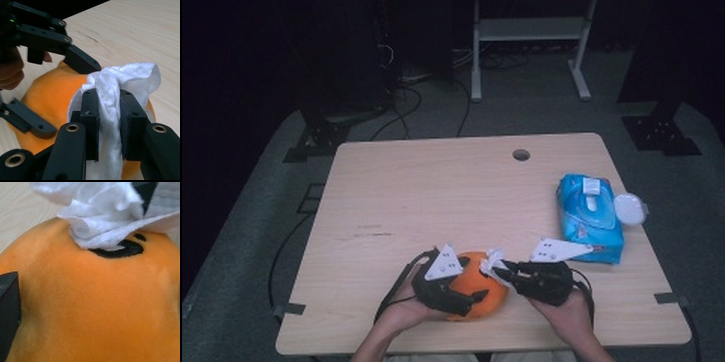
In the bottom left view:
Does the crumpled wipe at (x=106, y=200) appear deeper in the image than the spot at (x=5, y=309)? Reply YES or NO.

YES.

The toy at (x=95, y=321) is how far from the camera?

0.083 meters.

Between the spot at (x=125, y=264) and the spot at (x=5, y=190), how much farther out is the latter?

0.193 meters.

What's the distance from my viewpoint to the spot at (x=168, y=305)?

0.092 meters.

